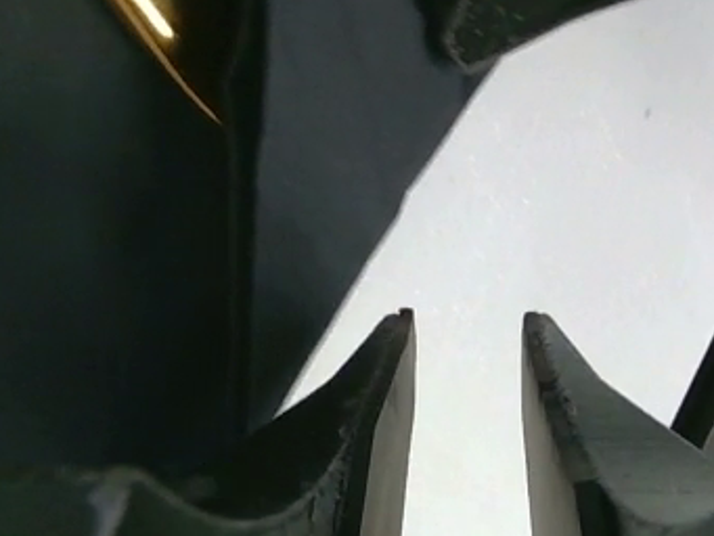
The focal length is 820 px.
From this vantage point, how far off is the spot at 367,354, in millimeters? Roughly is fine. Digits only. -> 123
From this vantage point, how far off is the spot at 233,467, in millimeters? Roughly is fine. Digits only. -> 85
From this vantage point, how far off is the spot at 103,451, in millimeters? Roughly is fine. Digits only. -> 152
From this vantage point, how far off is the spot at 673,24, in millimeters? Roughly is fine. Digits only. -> 256
